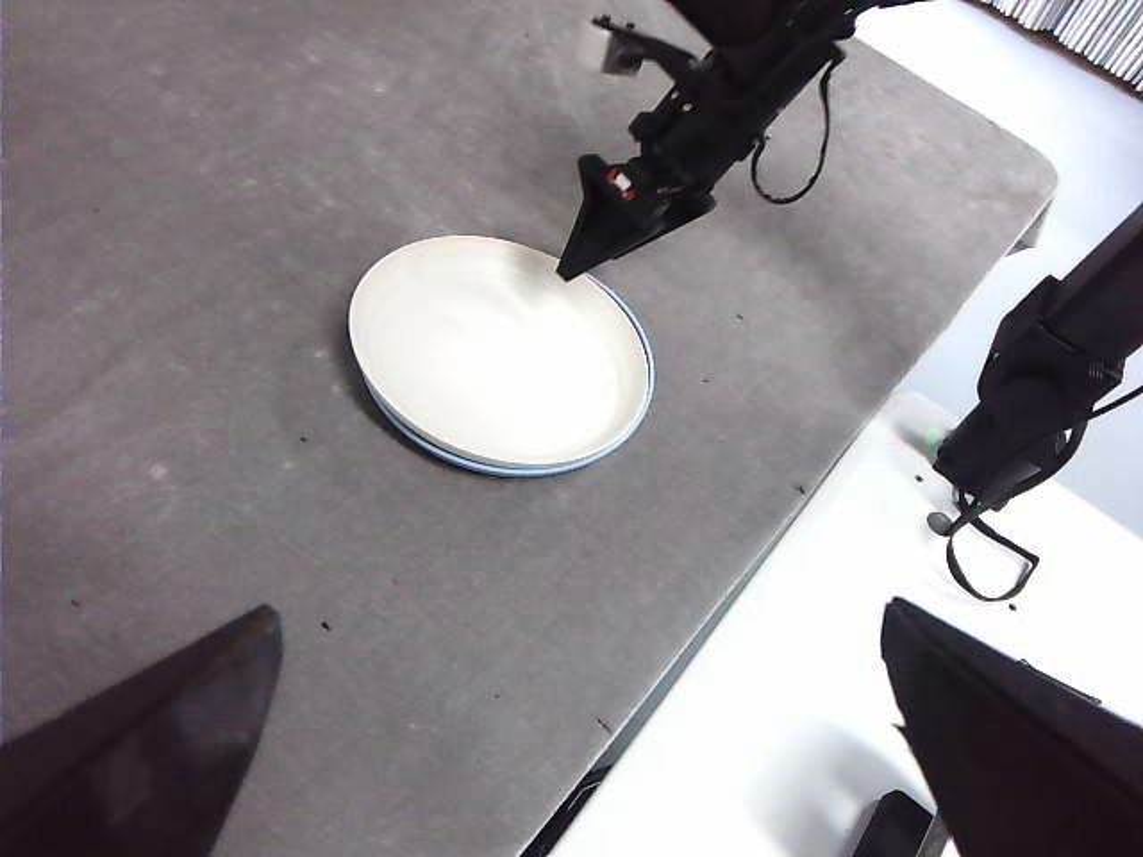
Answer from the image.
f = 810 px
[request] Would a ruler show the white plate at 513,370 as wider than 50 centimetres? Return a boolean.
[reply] false
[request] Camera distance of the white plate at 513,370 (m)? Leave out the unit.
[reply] 0.555
